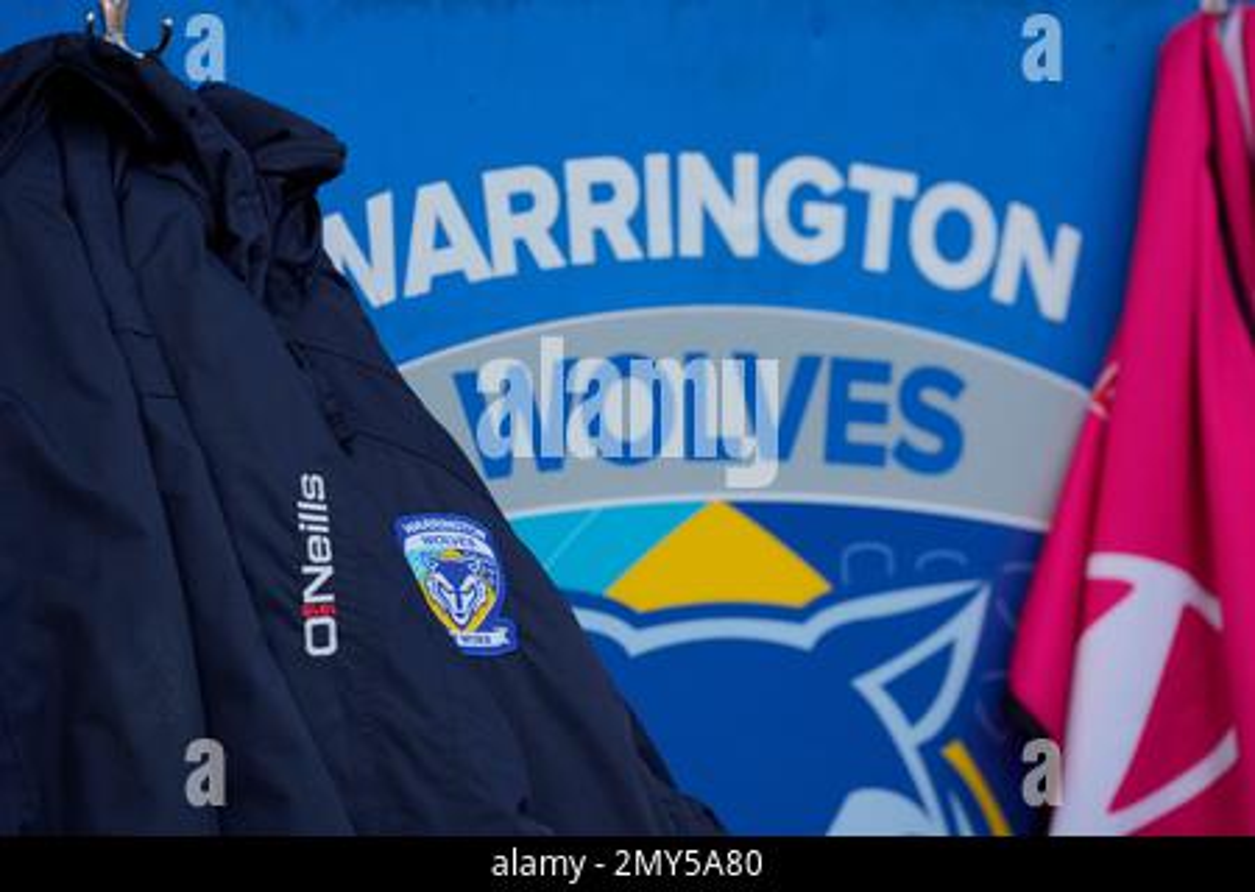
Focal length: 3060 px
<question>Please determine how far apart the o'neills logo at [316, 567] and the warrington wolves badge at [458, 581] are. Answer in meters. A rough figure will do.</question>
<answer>0.1 metres</answer>
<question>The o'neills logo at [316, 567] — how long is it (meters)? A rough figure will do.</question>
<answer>0.1 metres, roughly.</answer>
